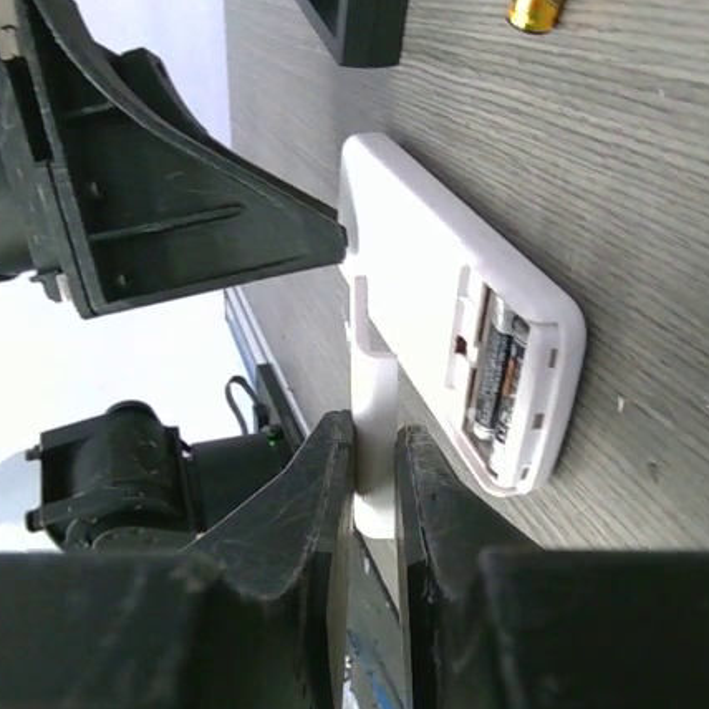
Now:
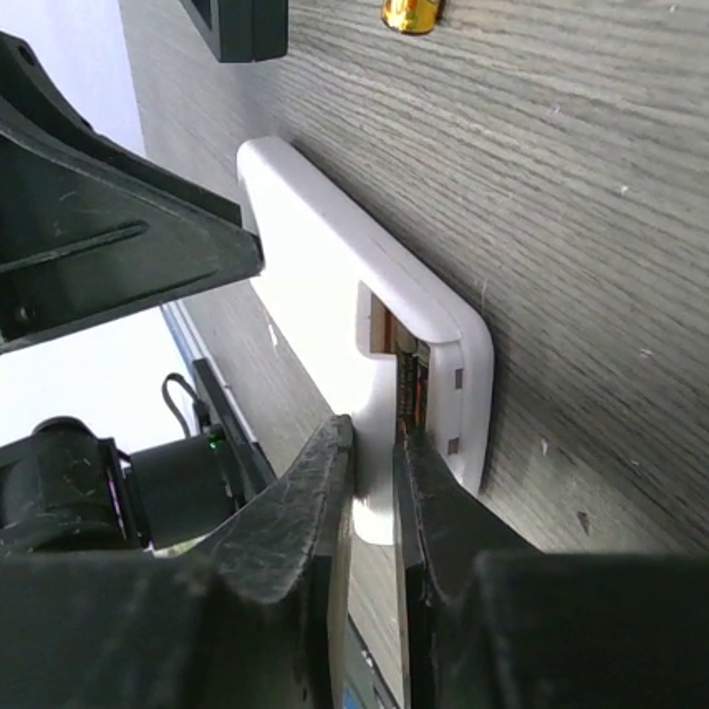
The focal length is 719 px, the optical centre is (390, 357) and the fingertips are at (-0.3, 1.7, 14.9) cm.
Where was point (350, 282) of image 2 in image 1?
[449, 257]
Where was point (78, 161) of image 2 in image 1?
[189, 143]
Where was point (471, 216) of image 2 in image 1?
[569, 195]
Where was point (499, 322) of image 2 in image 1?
[587, 291]
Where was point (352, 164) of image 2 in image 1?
[454, 160]
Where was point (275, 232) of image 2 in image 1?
[373, 220]
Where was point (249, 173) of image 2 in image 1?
[353, 164]
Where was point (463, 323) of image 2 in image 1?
[557, 302]
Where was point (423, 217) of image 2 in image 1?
[521, 202]
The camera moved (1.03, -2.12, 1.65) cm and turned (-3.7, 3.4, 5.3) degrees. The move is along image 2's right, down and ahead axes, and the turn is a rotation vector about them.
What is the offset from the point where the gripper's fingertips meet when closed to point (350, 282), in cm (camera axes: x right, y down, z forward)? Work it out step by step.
Same point in image 1: (449, 257)
Lens distortion: small
With the camera's turn undone = (449, 257) rotated by (3.7, -3.4, -5.3) degrees = (395, 206)
Parallax in y = 206 − 282 = -76 px
Pixels from centre = 206 − 357 = -151 px
Depth = (focal length × move down − pixels from centre × move ahead) ÷ parallax = (719 × (-2.12) − (-151) × 1.65) ÷ (-76) = (-1524.28 − (-249.15)) ÷ (-76) = -1275.13 ÷ (-76) = 16.8 cm
Right of the camera = (x − centre x) × depth ÷ focal length = (350 − 390) × 16.8 ÷ 719 = -0.9 cm
Down from the camera = (y − centre y) × depth ÷ focal length = (282 − 357) × 16.8 ÷ 719 = -1.8 cm
Offset = (right, down, depth) − fingertips = (-0.9, -1.8, 16.8) − (-0.3, 1.7, 14.9) = (-0.6, -3.5, 1.9) cm
Would closing now pinch that exact spot? no
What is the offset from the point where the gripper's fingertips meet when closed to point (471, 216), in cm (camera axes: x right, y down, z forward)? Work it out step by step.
Same point in image 1: (569, 195)
Lens distortion: small
With the camera's turn undone = (569, 195) rotated by (3.7, -3.4, -5.3) degrees = (509, 134)
Parallax in y = 134 − 216 = -82 px
Pixels from centre = 134 − 357 = -223 px
Depth = (focal length × move down − pixels from centre × move ahead) ÷ parallax = (719 × (-2.12) − (-223) × 1.65) ÷ (-82) = (-1524.28 − (-367.95)) ÷ (-82) = -1156.33 ÷ (-82) = 14.1 cm
Right of the camera = (x − centre x) × depth ÷ focal length = (471 − 390) × 14.1 ÷ 719 = 1.6 cm
Down from the camera = (y − centre y) × depth ÷ focal length = (216 − 357) × 14.1 ÷ 719 = -2.8 cm
Offset = (right, down, depth) − fingertips = (1.6, -2.8, 14.1) − (-0.3, 1.7, 14.9) = (1.9, -4.5, -0.8) cm
Would closing now pinch that exact spot? no
